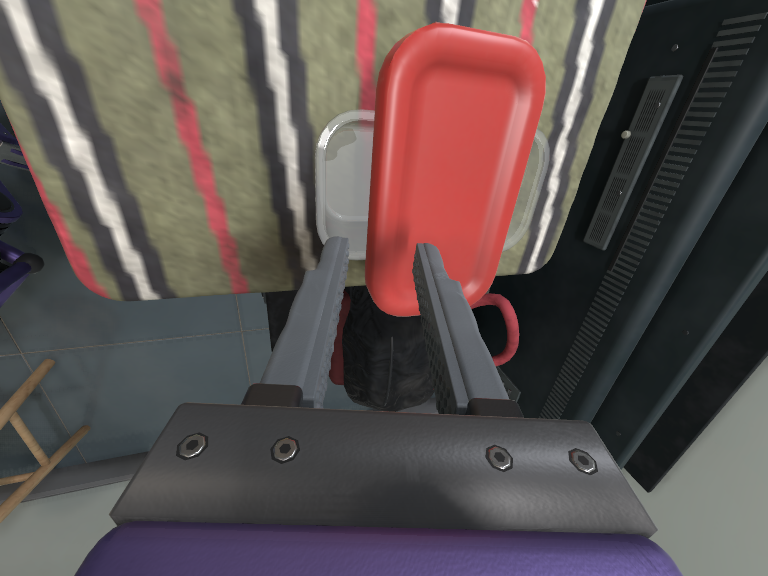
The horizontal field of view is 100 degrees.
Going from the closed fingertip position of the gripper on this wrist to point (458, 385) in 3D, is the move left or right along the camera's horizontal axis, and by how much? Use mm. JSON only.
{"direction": "right", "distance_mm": 21}

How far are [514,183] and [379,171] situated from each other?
0.09 m

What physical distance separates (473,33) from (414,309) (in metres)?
0.16

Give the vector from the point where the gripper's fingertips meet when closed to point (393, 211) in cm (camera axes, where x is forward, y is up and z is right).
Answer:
(2.4, 2.8, 0.7)

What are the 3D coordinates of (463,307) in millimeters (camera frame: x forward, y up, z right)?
(115, -7, 28)

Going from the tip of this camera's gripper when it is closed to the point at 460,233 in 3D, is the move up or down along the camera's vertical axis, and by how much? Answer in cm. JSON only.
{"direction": "up", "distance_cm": 2.0}

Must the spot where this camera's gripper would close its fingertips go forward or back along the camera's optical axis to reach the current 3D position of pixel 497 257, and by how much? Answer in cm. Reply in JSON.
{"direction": "forward", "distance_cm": 6.4}

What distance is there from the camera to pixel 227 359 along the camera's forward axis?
1172 millimetres

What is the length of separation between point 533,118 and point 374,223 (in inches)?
4.37

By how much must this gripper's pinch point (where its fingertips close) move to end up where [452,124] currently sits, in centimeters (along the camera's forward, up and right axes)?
(1.3, 7.4, 4.0)

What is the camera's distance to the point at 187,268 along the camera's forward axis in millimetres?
248

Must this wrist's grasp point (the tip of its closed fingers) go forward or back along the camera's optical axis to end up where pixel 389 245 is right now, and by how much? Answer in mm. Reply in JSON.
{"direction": "forward", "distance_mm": 34}

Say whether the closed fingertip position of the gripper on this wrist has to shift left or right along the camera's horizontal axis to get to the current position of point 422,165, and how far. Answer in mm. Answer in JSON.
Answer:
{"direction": "right", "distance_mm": 24}

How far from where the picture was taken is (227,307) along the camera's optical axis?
107.3 cm

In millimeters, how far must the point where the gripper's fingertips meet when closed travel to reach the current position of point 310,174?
114

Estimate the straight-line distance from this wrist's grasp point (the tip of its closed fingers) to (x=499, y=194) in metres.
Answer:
0.10

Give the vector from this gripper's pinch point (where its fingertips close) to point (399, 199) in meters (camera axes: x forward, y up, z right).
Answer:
(0.024, 0.035, 0.010)

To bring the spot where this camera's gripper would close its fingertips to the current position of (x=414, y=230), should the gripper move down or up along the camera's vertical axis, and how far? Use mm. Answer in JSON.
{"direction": "up", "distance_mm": 20}

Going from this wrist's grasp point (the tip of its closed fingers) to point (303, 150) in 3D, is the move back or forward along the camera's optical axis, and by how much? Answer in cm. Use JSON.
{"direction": "forward", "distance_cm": 6.4}

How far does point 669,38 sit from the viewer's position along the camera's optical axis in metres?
0.33
